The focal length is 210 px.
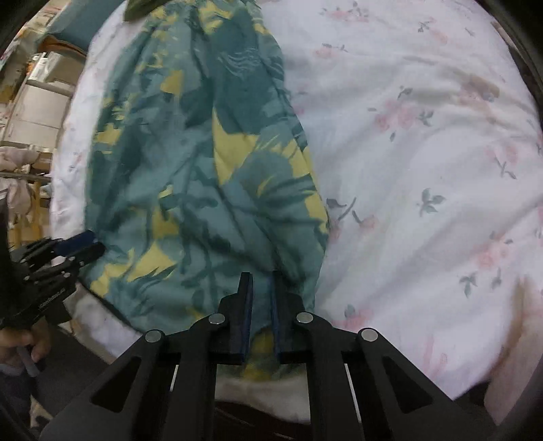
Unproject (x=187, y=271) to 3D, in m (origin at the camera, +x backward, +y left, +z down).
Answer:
(-0.153, 0.059, 0.036)

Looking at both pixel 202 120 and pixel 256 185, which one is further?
pixel 202 120

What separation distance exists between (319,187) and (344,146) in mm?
32

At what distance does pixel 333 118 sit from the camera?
0.396 feet

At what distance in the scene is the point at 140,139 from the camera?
0.168m

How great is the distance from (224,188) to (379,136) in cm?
10.9

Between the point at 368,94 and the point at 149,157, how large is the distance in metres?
0.191

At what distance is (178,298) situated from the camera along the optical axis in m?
0.151

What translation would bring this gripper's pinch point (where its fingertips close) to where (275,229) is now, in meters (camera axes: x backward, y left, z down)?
(0.005, -0.006, -0.034)

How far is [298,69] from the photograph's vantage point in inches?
5.05

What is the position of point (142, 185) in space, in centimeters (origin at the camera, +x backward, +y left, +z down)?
(-17.0, 11.3, -3.8)

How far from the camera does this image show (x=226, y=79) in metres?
0.133

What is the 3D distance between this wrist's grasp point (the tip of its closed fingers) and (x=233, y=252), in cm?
3.0

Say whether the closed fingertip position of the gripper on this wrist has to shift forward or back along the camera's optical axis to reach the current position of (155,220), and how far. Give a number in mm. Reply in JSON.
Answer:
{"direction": "forward", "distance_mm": 35}

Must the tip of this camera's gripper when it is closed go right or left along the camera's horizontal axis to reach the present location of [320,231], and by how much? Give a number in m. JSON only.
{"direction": "right", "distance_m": 0.032}

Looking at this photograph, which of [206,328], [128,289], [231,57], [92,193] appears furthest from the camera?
[92,193]

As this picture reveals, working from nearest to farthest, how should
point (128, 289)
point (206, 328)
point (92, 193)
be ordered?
1. point (206, 328)
2. point (128, 289)
3. point (92, 193)

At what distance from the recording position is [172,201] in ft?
0.510

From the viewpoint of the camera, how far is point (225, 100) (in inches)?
5.29

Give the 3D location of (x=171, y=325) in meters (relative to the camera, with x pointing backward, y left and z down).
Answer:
(-0.153, 0.079, 0.086)

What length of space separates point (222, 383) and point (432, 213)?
0.206 meters

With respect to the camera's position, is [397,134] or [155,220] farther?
[155,220]

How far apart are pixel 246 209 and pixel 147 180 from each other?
106 mm

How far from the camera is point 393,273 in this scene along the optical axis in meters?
0.109

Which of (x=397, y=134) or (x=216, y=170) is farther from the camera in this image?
(x=216, y=170)

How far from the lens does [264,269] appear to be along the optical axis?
0.130 meters
